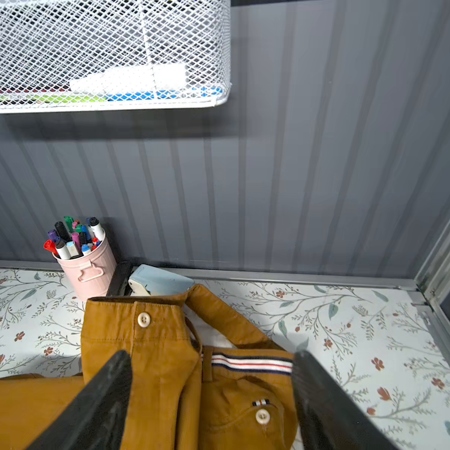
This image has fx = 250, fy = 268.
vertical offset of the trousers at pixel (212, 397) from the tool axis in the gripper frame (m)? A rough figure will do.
Down: 0.23 m
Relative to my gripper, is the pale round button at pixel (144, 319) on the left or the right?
Left
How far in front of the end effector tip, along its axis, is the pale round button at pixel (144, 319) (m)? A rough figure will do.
0.15 m
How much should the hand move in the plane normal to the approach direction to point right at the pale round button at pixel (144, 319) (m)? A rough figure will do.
Left: 0.08 m / down: 0.13 m
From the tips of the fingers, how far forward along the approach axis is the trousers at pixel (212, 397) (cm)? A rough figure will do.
13 cm
